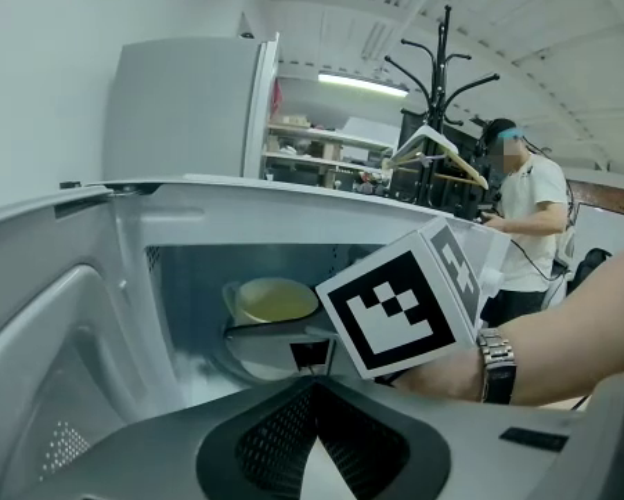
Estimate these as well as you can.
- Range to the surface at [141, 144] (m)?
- Around 0.535 m.
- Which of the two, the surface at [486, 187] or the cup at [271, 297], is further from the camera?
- The surface at [486, 187].
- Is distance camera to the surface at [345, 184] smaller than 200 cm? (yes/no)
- No.
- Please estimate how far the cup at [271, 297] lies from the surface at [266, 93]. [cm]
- Around 64.6 cm.
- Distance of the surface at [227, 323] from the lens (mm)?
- Around 293 mm.
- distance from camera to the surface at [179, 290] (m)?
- Around 0.295 m.
